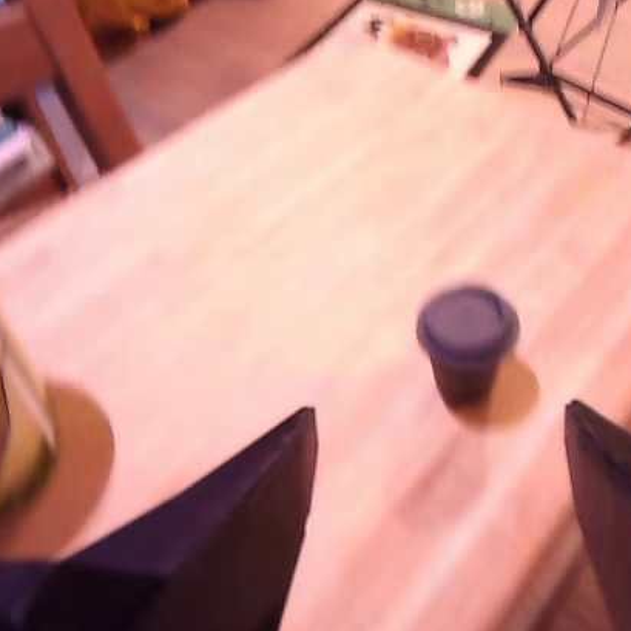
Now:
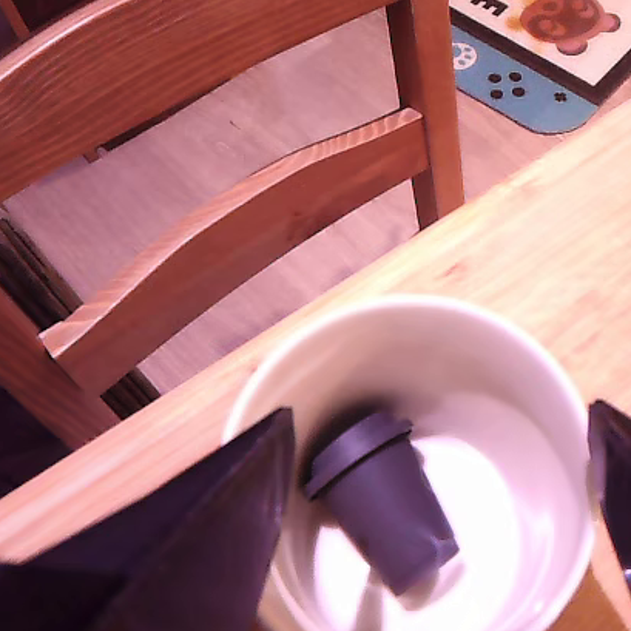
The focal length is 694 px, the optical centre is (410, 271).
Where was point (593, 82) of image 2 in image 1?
hidden
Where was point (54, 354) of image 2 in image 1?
out of view
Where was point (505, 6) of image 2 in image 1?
hidden
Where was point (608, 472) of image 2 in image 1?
on the gripper
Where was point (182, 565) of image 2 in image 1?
on the gripper
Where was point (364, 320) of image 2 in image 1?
out of view
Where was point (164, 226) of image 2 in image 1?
out of view
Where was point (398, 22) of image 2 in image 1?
[68, 101]
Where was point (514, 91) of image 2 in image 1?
hidden
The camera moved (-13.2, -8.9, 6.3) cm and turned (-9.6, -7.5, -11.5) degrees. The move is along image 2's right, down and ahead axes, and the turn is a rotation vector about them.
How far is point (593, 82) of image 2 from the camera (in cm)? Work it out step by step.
In image 1: hidden, so can't triangulate
Estimated depth ≈ 130.8 cm
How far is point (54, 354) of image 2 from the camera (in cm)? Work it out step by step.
In image 1: out of view, so can't triangulate
Estimated depth ≈ 37.9 cm
